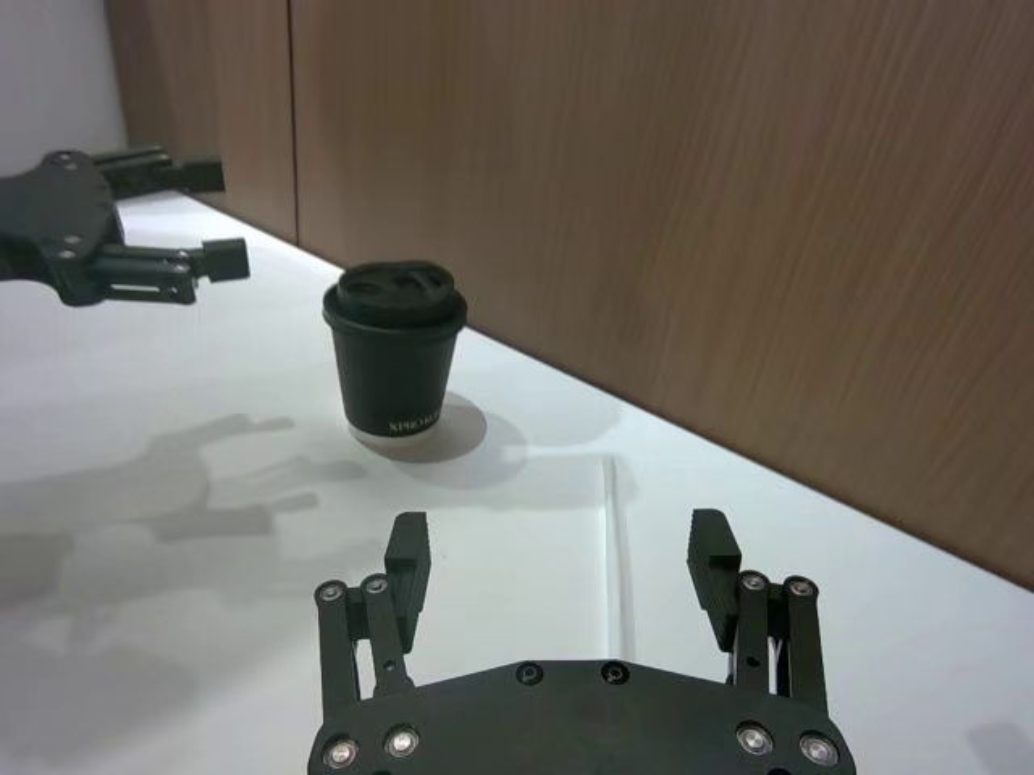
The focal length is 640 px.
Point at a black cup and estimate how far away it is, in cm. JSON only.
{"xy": [396, 315], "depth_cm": 36.5}
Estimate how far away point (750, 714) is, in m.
0.10
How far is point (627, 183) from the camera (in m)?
0.45
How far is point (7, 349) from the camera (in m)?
0.47
